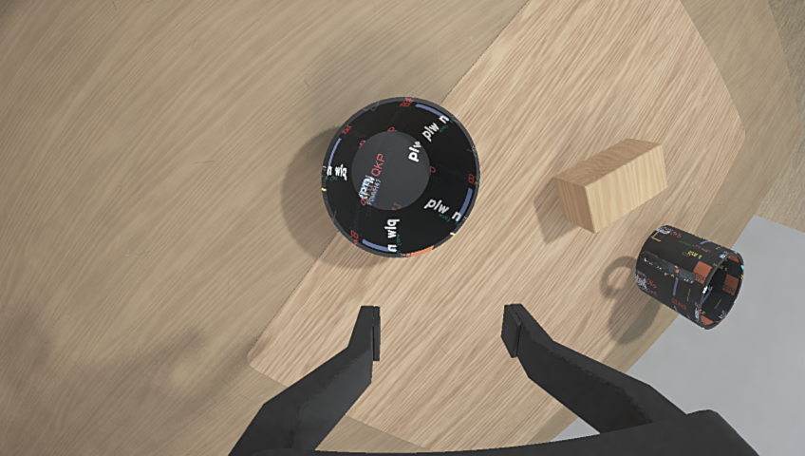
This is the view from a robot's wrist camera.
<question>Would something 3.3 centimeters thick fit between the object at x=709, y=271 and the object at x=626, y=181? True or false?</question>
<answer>true</answer>
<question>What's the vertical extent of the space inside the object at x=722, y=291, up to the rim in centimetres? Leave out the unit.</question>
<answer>8.7</answer>
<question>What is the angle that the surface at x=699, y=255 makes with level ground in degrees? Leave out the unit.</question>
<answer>90</answer>
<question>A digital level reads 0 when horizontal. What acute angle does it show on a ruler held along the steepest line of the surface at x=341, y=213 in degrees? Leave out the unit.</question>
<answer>63</answer>
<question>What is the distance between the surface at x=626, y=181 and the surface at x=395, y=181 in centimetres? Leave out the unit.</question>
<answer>18.4</answer>
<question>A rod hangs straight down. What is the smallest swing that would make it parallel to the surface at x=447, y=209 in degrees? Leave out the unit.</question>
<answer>28</answer>
